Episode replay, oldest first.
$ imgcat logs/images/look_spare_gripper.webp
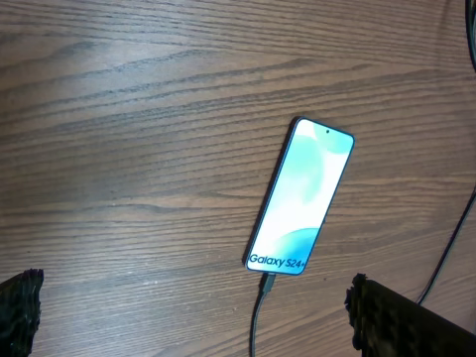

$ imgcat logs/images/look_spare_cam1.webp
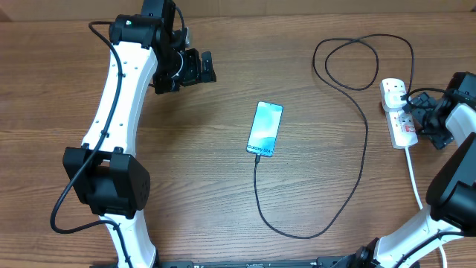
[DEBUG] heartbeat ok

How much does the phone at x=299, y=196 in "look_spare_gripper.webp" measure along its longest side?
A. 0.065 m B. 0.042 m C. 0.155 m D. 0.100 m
C
